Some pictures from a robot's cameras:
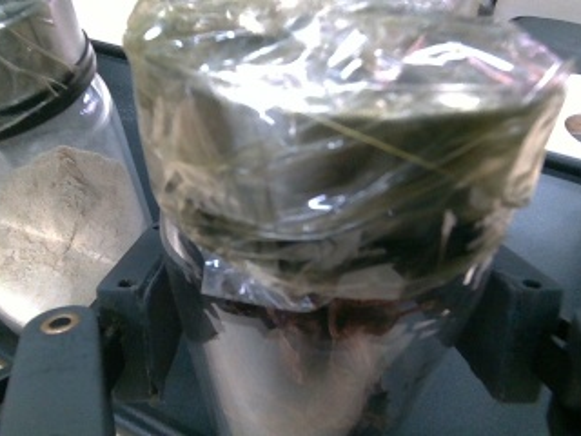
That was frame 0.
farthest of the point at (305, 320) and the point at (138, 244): the point at (138, 244)
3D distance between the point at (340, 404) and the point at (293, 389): 1.0 cm
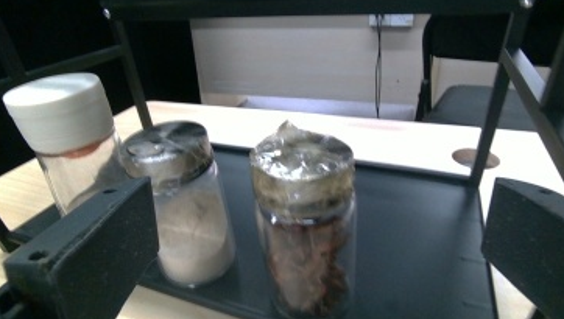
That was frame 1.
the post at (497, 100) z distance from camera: 27.8 cm
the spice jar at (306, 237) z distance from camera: 19.3 cm
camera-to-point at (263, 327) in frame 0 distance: 6.4 cm
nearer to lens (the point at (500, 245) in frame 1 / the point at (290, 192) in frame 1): the point at (500, 245) in frame 1
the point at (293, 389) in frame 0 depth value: 7.0 cm
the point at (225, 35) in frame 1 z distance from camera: 174.4 cm
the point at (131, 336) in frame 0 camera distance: 7.2 cm
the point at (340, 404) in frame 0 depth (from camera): 7.2 cm
